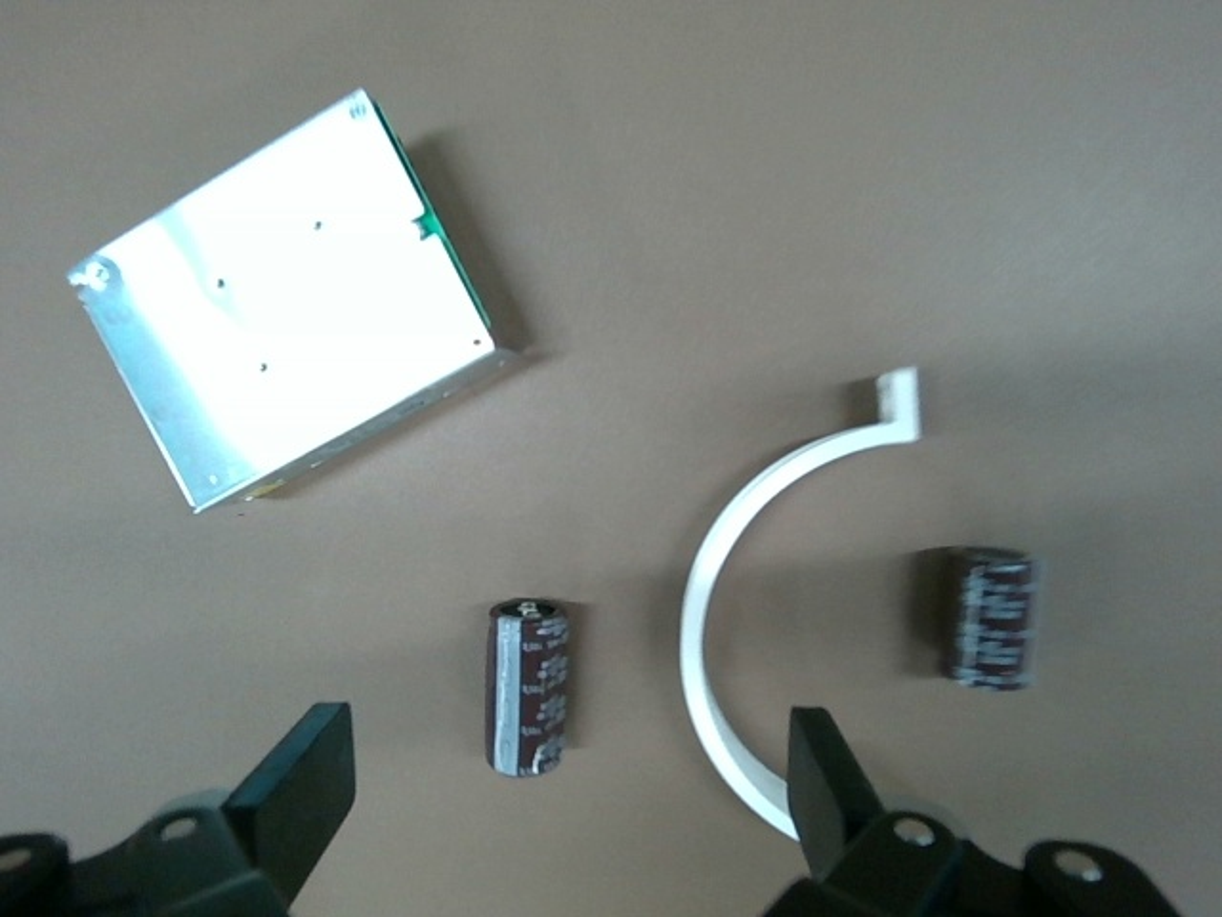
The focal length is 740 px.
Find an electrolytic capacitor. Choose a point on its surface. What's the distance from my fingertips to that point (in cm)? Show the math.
Where the fingertips would meet: pixel (570, 746), depth ~ 16.4 cm
Electrolytic capacitor: pixel (529, 686), depth ~ 27.5 cm
Ahead = object depth - fingertip depth = 27.5 - 16.4 = 11.1 cm
Right of the fingertips ~ -2.2 cm
Down from the fingertips ~ 2.0 cm
Total distance = sqrt(ahead**2 + right**2 + down**2) = sqrt(11.1**2 + (-2.2)**2 + 2.0**2) = 11.5 cm
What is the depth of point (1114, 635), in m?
0.278
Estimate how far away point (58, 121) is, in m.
0.301
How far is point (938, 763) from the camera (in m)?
0.289
